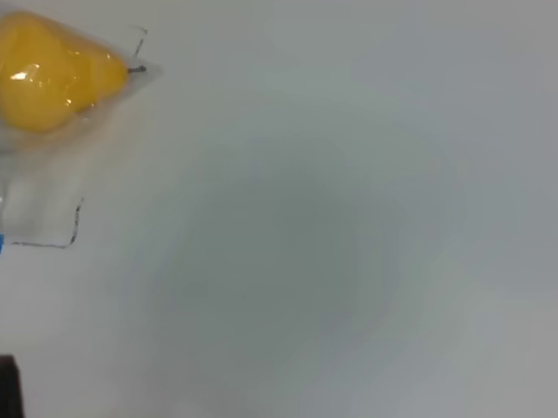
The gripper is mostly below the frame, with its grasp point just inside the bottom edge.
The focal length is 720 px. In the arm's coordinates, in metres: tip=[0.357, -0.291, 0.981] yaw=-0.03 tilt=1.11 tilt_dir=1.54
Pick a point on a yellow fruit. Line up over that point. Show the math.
Yellow fruit: pixel (47, 74)
Spot straight below the gripper: below the picture
Offset right in the picture ≈ -0.150 m
Offset up in the picture ≈ 0.338 m
Picture right, in the arm's axes = (cos(yaw), sin(yaw)) = (cos(-0.03), sin(-0.03)) = (1.000, -0.030)
Picture up, in the arm's axes = (-sin(yaw), cos(yaw)) = (0.030, 1.000)
Move = offset right × picture right + offset up × picture up = -0.150 × (1.000, -0.030) + 0.338 × (0.030, 1.000) = (-0.140, 0.343) m
New position = tip + move = (0.357, -0.291) + (-0.140, 0.343) = (0.217, 0.052) m
Length of the move = √((-0.140)² + 0.343²) = 0.370 m
Lined up before the move (within 0.02 m)? 0.370 ≥ 0.02, so no
